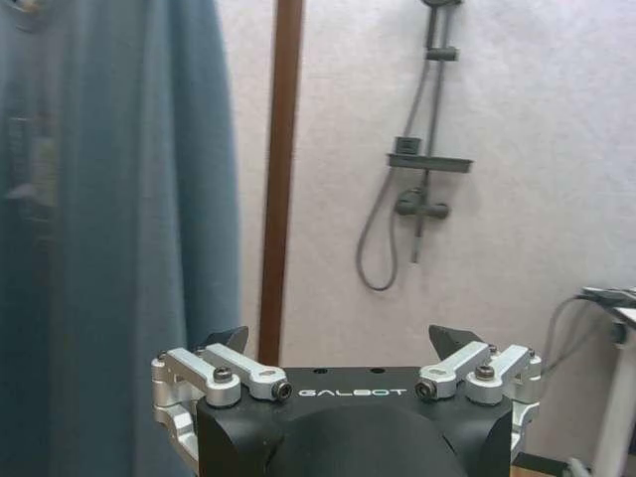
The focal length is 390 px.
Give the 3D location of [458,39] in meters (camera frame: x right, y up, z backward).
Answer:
(0.473, 0.700, -1.328)

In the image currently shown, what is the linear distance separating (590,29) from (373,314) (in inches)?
47.10

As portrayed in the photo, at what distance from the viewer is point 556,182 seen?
131.9 cm

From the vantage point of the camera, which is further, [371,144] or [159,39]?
[371,144]

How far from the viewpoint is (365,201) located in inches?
58.44

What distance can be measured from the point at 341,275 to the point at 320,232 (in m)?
0.191

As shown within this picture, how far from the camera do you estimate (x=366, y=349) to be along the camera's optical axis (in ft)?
5.159

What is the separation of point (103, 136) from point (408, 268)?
126.6 centimetres

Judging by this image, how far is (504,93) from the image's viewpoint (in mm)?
1319

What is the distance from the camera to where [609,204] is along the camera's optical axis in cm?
129.0

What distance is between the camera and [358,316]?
1559mm

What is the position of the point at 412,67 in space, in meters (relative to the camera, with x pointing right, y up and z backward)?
(0.327, 0.624, -1.375)

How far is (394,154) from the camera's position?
1.305 m

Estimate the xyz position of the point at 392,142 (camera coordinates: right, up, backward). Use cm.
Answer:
(26.2, 37.0, -142.7)

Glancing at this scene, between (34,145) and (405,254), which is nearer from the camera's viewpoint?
(34,145)

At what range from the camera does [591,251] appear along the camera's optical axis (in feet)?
4.345

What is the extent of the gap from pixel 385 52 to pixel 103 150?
4.182ft

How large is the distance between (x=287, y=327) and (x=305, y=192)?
22.05 inches

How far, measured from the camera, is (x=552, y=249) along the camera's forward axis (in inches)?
53.28

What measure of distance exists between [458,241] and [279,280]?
90.6 cm

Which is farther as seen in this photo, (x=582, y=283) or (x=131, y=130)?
(x=582, y=283)
